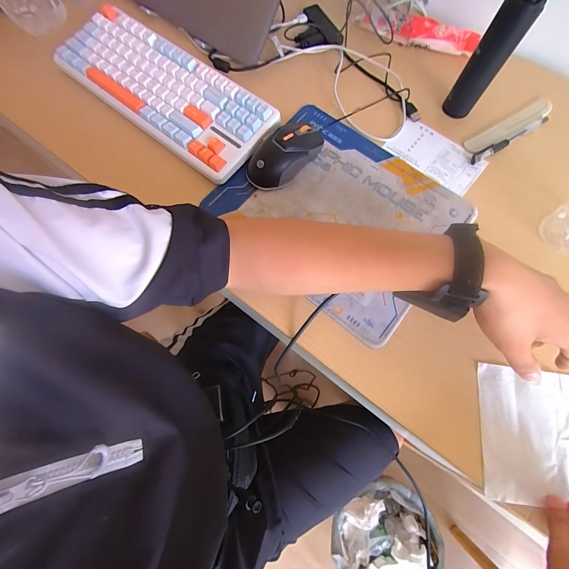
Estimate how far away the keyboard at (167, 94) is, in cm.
40.5
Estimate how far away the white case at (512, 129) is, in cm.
40.3
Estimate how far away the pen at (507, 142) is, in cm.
39.9
